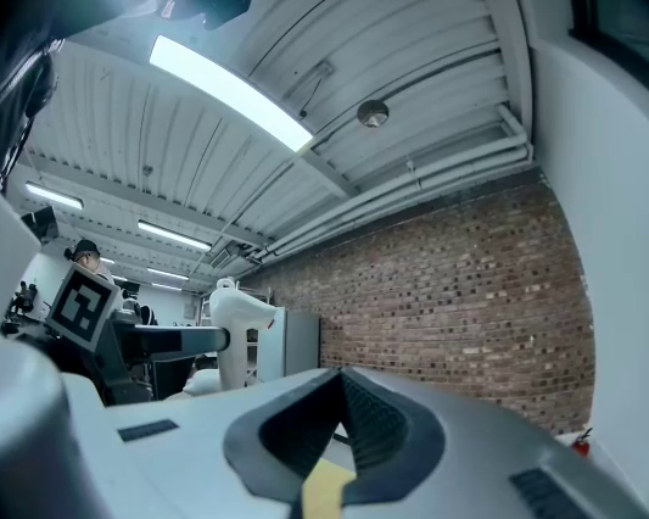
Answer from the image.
Calculate the distance from point (x=458, y=350) to point (x=492, y=300). Answer in metres. Tell me briefly.
Answer:
About 0.46 metres, straight-line.
Which is closest to the camera between point (x=188, y=193) and point (x=458, y=350)? Tell me briefly.
Answer:
That would be point (x=458, y=350).
I'm trying to tell which is farther from the camera, point (x=492, y=300) or point (x=409, y=288). Tell me briefly.
Answer:
Looks like point (x=409, y=288).
how much deeper in the frame is point (x=320, y=199) than point (x=480, y=126)
Answer in metres. Tell me briefly.
Answer:
Approximately 1.18 metres.
